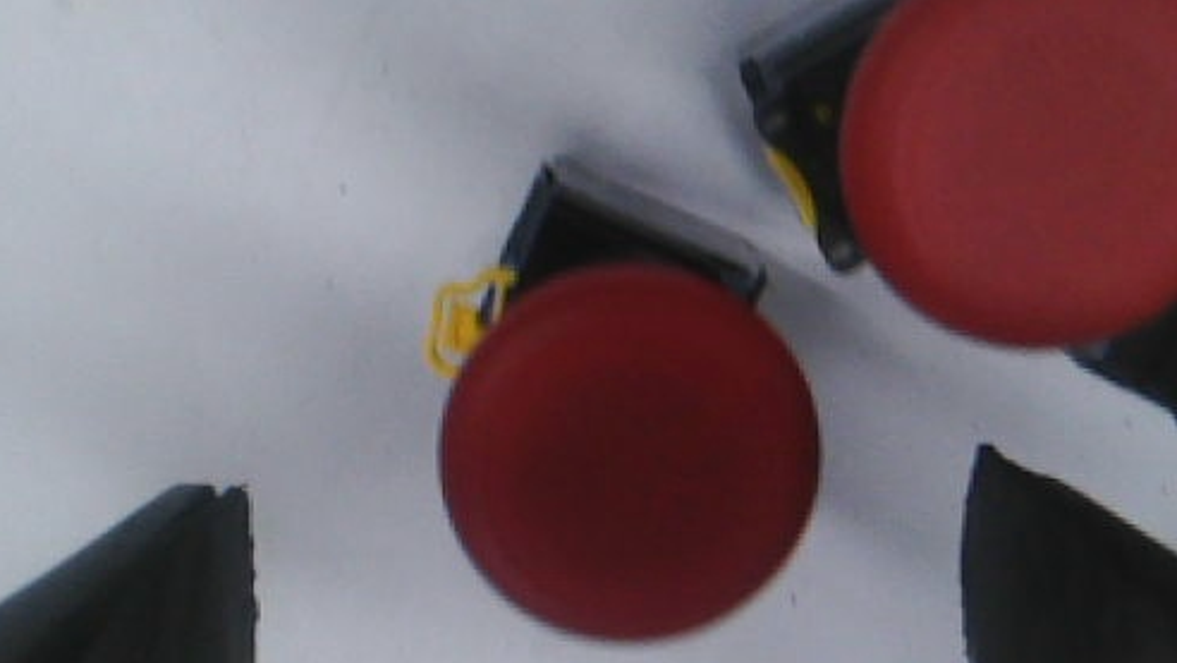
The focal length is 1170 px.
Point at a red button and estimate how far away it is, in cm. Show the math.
Location: (630, 436)
Endpoints: (497, 586), (761, 322)
Size in pixels = √((761 − 497)² + (586 − 322)²) = 373 px
Real size ≈ 3.7 cm
Distance from the camera = focal length × real size ÷ size in pixels = 1170 × 3.7 ÷ 373 = 11.6 cm
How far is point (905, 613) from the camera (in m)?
0.201
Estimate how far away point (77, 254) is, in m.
0.184
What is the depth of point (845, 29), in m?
0.153
